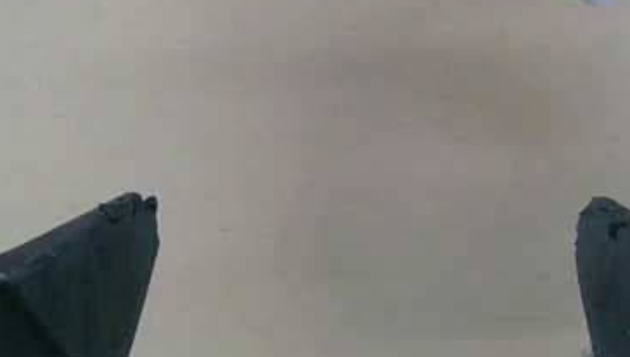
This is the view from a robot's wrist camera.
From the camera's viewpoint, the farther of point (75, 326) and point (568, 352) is point (568, 352).
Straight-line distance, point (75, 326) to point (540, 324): 17.1 centimetres.
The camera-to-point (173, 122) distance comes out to 25.1 centimetres.
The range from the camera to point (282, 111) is 23.9 centimetres.
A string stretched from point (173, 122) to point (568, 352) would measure 15.1 centimetres.
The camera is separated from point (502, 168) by 22.8 centimetres.
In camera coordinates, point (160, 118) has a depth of 25.2 centimetres.
